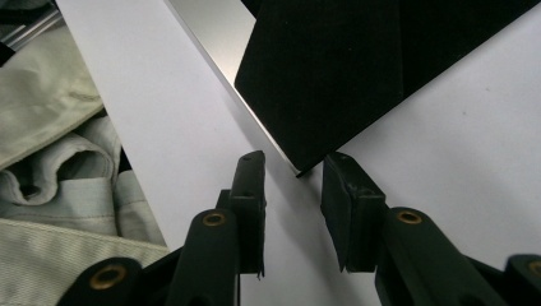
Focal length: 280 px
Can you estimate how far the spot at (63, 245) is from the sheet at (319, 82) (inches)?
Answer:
roughly 6.6 in
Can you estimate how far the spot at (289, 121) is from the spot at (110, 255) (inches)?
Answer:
roughly 5.5 in
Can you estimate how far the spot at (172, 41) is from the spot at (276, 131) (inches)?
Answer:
roughly 3.5 in
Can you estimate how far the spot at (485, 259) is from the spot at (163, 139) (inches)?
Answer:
roughly 5.9 in
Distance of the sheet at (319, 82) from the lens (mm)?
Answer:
roughly 99 mm
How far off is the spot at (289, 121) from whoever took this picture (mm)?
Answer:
roughly 104 mm
